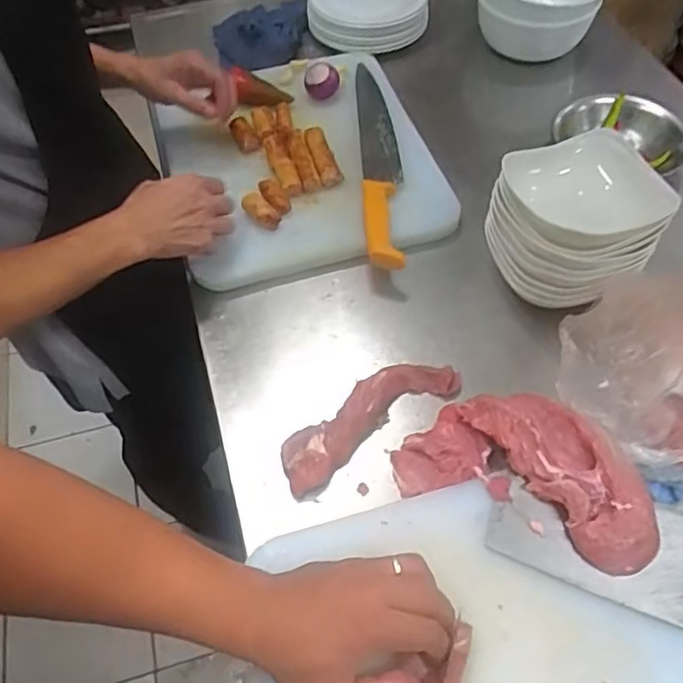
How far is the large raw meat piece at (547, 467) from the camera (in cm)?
56.4
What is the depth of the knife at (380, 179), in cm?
79.9
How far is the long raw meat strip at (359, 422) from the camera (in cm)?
61.6
